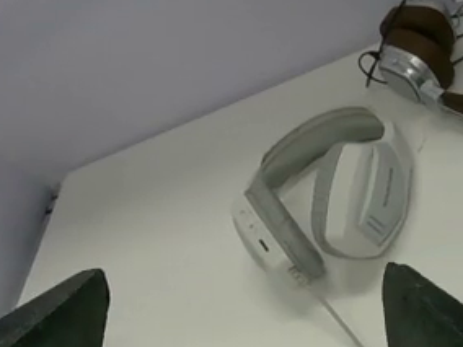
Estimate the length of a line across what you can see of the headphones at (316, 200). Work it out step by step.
Actual size ≈ 19.4 cm
Opposite edges: (241, 238), (412, 153)
Apparent size = √((412 - 241)² + (238 - 153)²) = 191 px
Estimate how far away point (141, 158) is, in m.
0.964
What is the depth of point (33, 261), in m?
0.989
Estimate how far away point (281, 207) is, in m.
0.606
